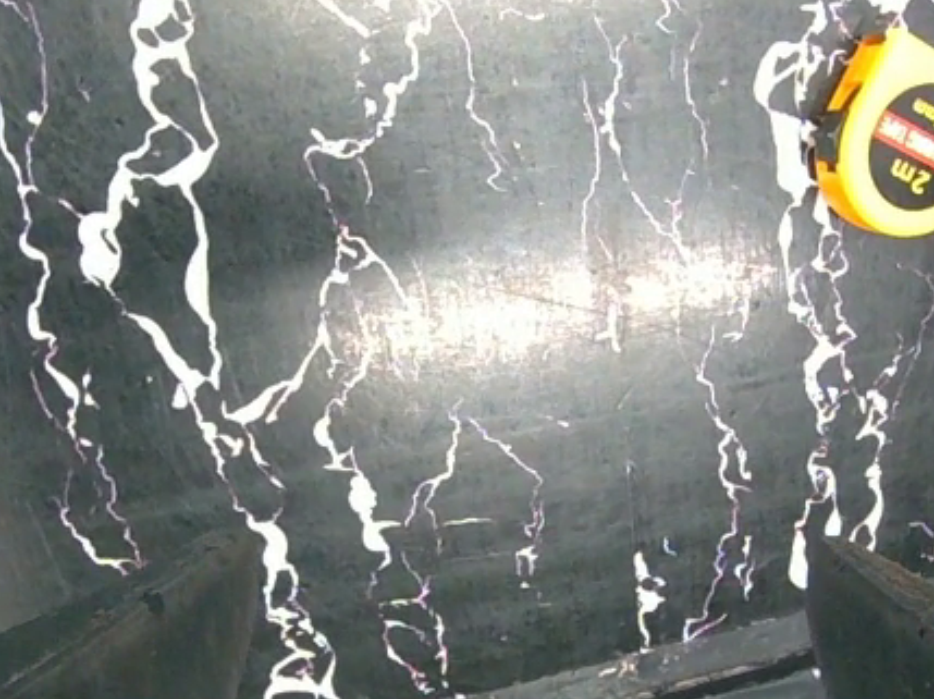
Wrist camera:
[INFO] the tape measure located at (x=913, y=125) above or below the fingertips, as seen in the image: above
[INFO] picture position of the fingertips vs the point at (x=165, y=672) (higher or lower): higher
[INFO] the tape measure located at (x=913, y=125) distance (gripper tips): 23 cm
